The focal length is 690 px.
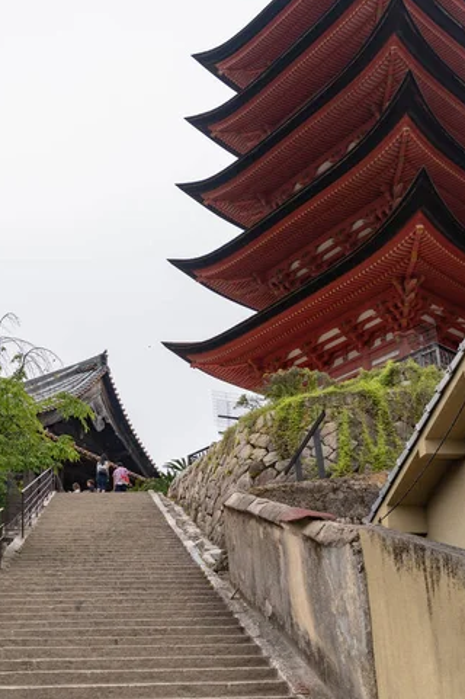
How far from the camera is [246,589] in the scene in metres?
8.46

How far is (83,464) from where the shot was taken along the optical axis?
24.9m

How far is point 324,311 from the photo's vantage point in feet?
50.6

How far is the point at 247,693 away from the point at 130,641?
1740 mm

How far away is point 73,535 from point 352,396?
19.0 feet

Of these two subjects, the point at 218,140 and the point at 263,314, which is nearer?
the point at 263,314

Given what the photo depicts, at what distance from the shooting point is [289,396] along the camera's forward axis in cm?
1214

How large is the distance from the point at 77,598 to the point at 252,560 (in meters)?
2.23

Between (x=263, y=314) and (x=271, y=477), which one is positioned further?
(x=263, y=314)

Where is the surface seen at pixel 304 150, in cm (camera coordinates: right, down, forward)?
(192, -531, 1818)

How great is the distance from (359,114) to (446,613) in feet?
49.5

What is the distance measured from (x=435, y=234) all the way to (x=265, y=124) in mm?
10089

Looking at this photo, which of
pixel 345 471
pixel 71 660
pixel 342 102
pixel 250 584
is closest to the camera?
pixel 71 660

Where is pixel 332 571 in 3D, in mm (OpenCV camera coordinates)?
(743, 1657, 5218)

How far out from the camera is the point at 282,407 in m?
11.5

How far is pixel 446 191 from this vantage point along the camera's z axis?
623 inches

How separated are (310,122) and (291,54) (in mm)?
2623

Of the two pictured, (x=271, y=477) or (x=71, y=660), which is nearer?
(x=71, y=660)

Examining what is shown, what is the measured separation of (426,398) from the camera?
440 inches

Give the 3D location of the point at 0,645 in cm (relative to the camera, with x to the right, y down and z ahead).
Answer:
(-222, 284, 669)

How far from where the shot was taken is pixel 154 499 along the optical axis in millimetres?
17984

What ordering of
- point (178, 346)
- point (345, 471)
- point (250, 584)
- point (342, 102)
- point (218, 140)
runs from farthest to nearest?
point (218, 140)
point (178, 346)
point (342, 102)
point (345, 471)
point (250, 584)

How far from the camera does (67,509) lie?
15.8 metres
